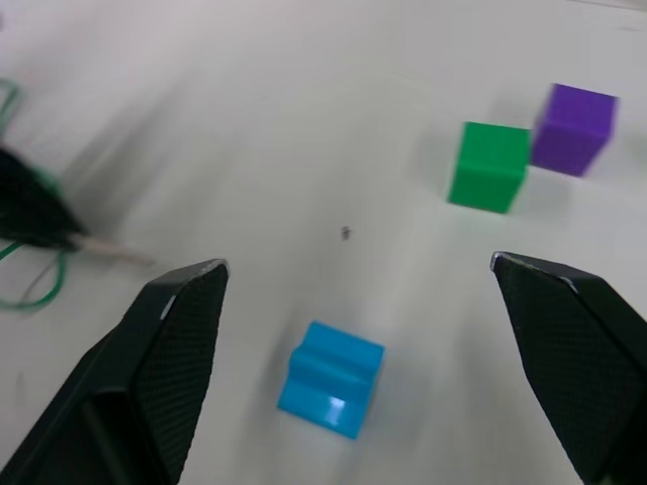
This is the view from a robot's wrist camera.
Question: Depth to the dark green block located at (490,165), please. Roughly is fine. Tell me briefly.
Answer: It's 7 in away.

Question: Can you measure the purple block located at (575,127) to the dark green block located at (490,165)? Roughly is fine. Tell me briefly.
Answer: Estimated: 2 in.

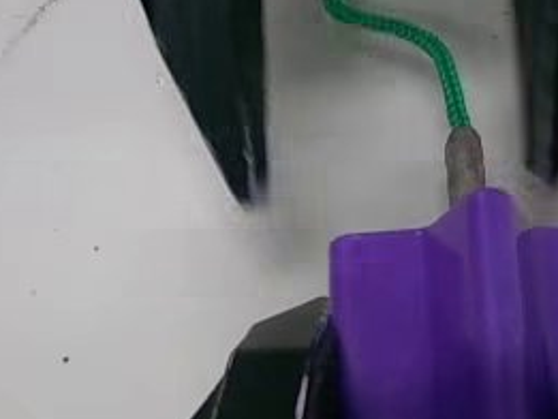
Question: Depth to the spot at (107,306), please. Roughly is fine. Tell me briefly.
Answer: It's 4 in away.

Question: Can you measure the spot at (210,289) to the purple block located at (482,360)? Roughly is fine. Tell me briefly.
Answer: Estimated: 2 in.

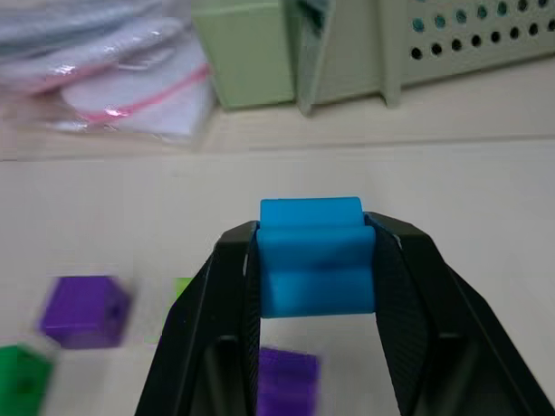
Question: Depth to the bright blue block located at (312,255), please. Roughly is fine. Tell me briefly.
Answer: It's 3 in away.

Question: Can you measure the bright blue block located at (312,255) to the spot at (474,8)? Roughly is fine. Tell me briefly.
Answer: Estimated: 11 in.

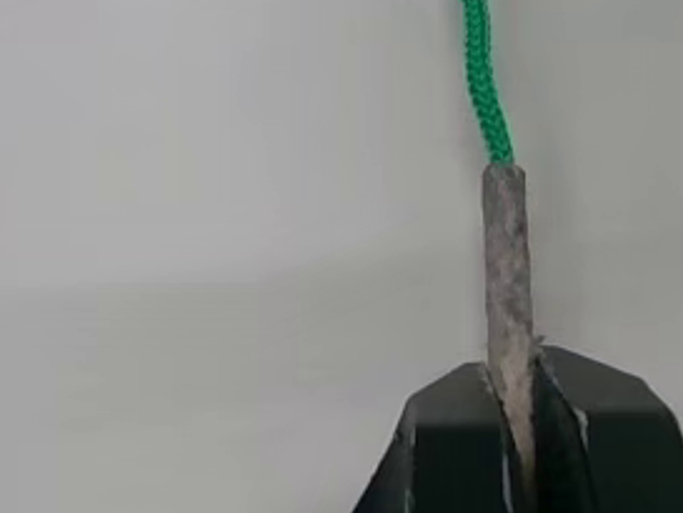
Question: Depth to the spot at (656,218), please. Roughly is fine. Tell me briefly.
Answer: It's 4 in away.

Question: Can you measure the spot at (203,116) to the spot at (636,389)? Roughly is fine. Tell me briefly.
Answer: Estimated: 2 in.

